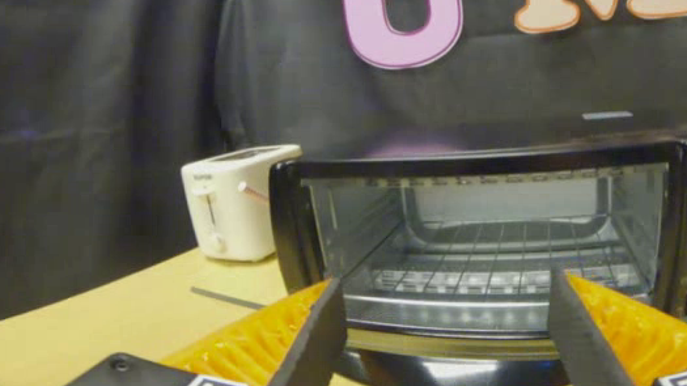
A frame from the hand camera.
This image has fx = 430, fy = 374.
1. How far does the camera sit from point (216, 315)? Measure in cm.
about 49.5 cm
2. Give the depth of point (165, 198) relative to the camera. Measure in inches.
about 36.1 in
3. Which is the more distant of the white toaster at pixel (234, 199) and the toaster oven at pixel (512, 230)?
the white toaster
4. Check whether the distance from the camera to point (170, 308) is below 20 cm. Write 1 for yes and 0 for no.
0
